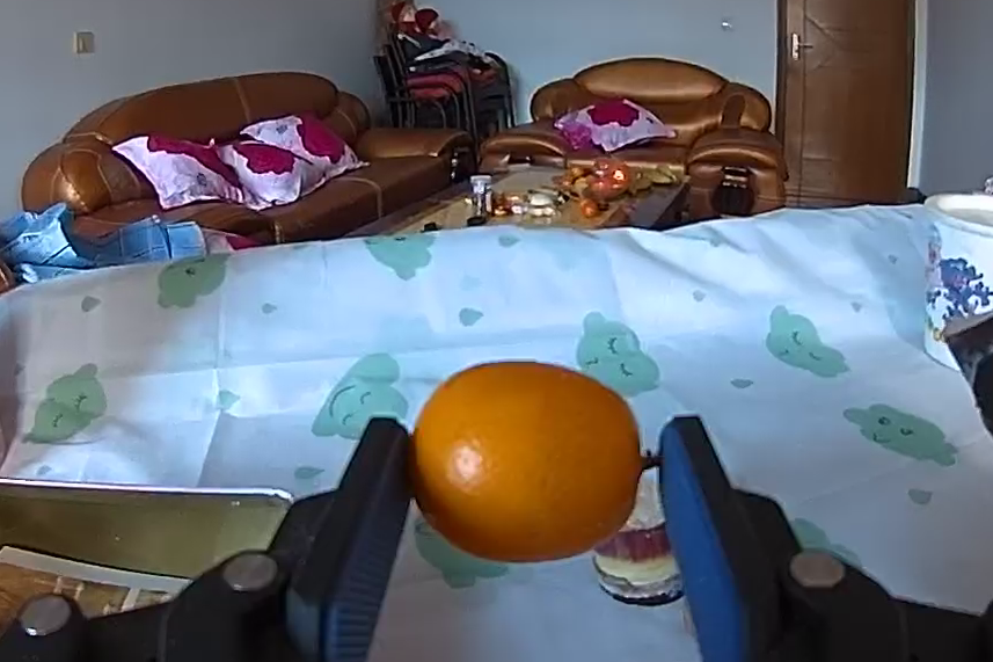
Input: Hey, how wide's the orange? Answer in cm.
Output: ~3.8 cm
Input: distance from the table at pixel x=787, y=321 to the orange at pixel x=525, y=459? Answer in cm.
Output: ~36.7 cm
Input: Would you say the table or the orange is farther from the camera?
Output: The table
